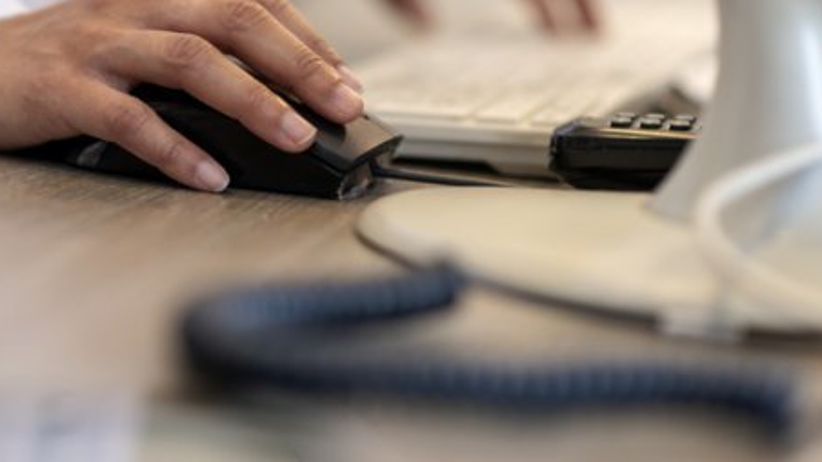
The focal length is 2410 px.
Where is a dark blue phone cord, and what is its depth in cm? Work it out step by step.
Position in the image: (335, 362)
Opposite edges: (182, 324), (793, 406)
Size in the image = sqrt((793 - 182)^2 + (406 - 324)^2) = 616 px
Actual size: about 15.0 cm
Depth = focal length * actual size / size in the image = 2410 * 15.0 / 616 = 58.7 cm
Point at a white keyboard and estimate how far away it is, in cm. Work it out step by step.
Position in the image: (517, 88)
Opposite edges: (368, 110), (702, 51)
Size in the image = sqrt((702 - 368)^2 + (110 - 51)^2) = 339 px
Actual size: about 14.0 cm
Depth = focal length * actual size / size in the image = 2410 * 14.0 / 339 = 99.5 cm
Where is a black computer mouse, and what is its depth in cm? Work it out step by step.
Position in the image: (246, 150)
Opposite edges: (31, 150), (388, 157)
Size in the image = sqrt((388 - 31)^2 + (157 - 150)^2) = 357 px
Actual size: about 11.8 cm
Depth = focal length * actual size / size in the image = 2410 * 11.8 / 357 = 79.7 cm
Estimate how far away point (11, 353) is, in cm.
61.7
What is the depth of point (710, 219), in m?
0.66
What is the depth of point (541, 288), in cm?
65.5
